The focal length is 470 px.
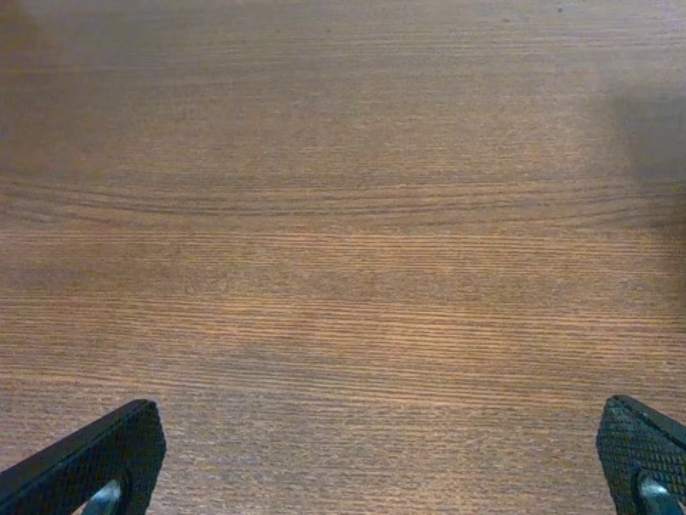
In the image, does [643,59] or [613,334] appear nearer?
[613,334]

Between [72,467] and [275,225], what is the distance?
215 millimetres

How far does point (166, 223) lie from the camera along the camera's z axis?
0.971ft

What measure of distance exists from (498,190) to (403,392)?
0.13 metres

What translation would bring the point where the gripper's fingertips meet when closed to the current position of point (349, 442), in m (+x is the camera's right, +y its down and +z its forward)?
(-0.005, 0.046, 0.106)

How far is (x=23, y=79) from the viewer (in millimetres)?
425

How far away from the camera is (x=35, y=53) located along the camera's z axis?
1.477ft

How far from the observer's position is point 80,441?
7.7 centimetres

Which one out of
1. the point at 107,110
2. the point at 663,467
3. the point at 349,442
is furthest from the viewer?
the point at 107,110

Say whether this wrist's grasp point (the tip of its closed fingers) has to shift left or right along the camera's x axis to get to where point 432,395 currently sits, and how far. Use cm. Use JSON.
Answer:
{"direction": "right", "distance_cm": 3.3}

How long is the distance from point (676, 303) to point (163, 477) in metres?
0.25

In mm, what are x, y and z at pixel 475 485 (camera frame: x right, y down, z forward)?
(54, 92, 183)

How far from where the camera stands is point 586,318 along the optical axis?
0.705ft

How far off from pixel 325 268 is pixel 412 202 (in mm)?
66

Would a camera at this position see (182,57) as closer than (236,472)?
No

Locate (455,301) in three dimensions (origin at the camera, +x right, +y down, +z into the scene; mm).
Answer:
(57, 22, 232)

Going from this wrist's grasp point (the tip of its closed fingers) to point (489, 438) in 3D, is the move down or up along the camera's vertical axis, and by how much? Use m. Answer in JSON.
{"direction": "down", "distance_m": 0.043}

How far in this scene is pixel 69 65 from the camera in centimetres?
42.9

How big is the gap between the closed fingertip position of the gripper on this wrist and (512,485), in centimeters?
12.0

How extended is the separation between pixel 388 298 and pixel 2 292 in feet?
0.73

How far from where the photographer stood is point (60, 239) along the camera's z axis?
0.30 meters

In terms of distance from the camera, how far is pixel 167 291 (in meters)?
0.27

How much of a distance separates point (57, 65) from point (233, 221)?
0.28m

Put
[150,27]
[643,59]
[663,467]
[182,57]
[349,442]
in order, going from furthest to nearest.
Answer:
[150,27] > [182,57] > [643,59] > [349,442] > [663,467]

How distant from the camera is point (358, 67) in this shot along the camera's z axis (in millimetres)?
363

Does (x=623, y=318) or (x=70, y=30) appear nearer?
(x=623, y=318)

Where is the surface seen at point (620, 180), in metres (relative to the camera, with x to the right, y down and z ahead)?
(0.164, -0.045, 0.259)
